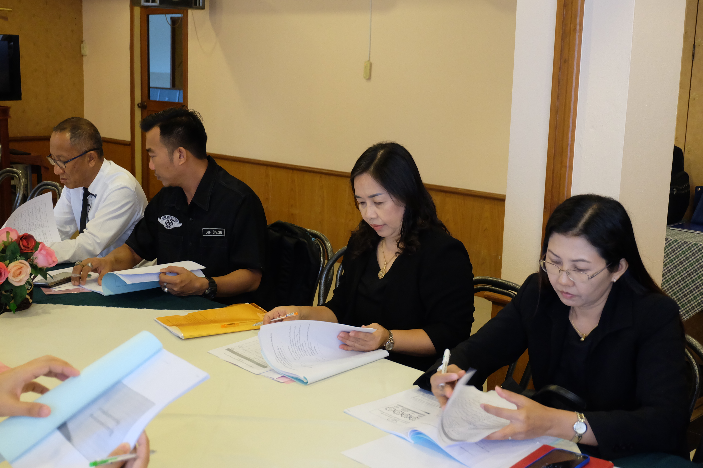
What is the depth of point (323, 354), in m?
1.963
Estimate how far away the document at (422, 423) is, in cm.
164.7
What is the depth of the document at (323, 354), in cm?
201.8
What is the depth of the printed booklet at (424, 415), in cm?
164.7
